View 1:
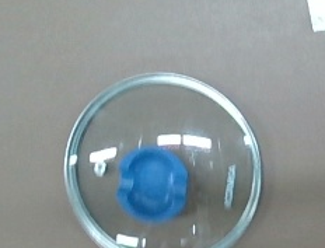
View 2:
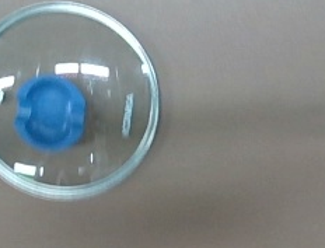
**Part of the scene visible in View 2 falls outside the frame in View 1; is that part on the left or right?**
right

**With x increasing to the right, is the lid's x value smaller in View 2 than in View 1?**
yes

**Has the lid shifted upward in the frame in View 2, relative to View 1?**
yes

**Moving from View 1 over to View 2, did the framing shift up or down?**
down

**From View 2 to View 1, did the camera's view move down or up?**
up

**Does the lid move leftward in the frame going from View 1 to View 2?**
yes

